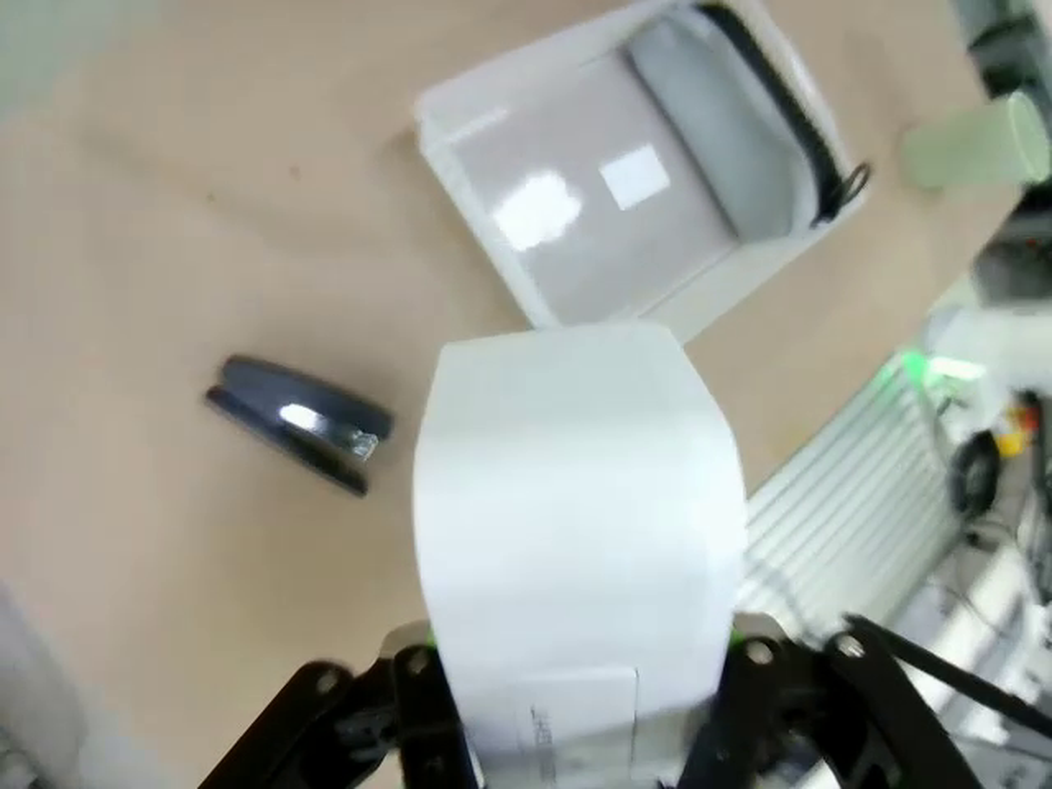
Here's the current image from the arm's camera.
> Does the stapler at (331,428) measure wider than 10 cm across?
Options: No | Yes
No
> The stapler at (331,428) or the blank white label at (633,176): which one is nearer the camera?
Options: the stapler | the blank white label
the stapler
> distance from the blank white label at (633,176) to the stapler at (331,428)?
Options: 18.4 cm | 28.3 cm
28.3 cm
